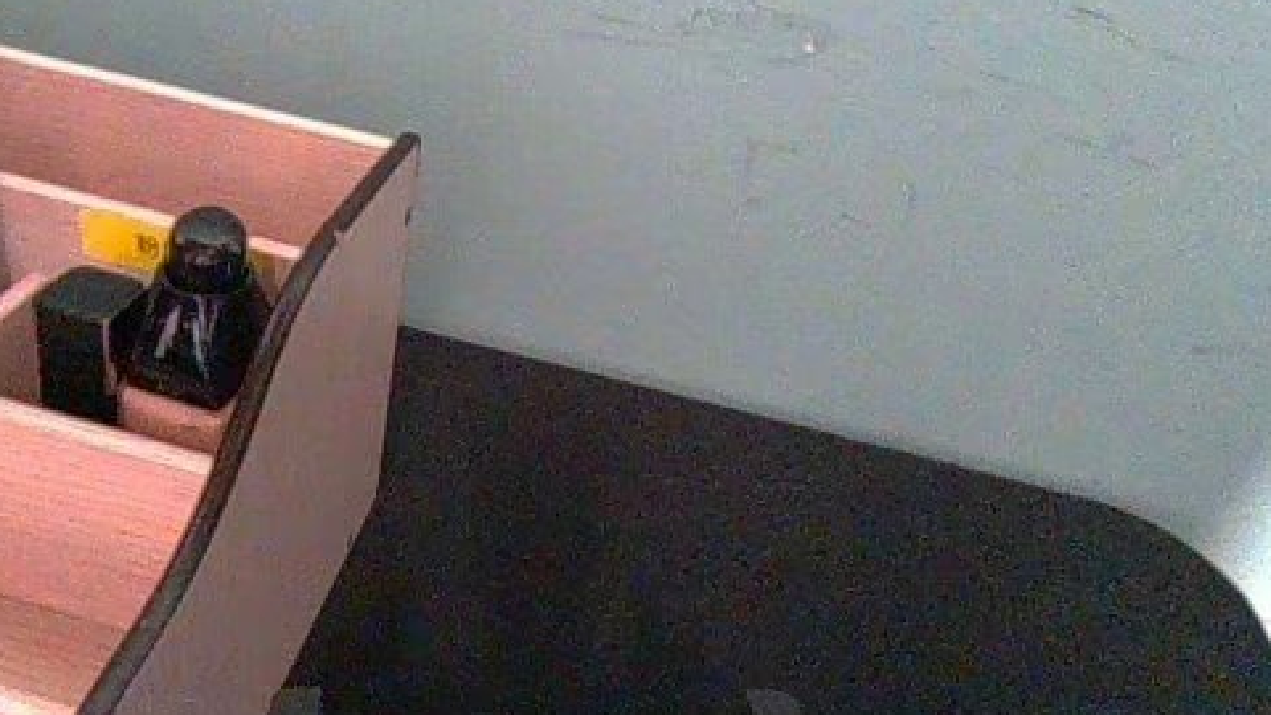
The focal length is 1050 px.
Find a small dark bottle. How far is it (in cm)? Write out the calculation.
Pixel: (207, 308)
Endpoints: (172, 397), (239, 221)
Size in the image = sqrt((239 - 172)^2 + (397 - 221)^2) = 188 px
Real size: about 4.2 cm
Depth = focal length * real size / size in the image = 1050 * 4.2 / 188 = 23.5 cm
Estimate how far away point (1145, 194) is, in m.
0.377
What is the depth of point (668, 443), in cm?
42.9
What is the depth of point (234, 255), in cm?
22.7
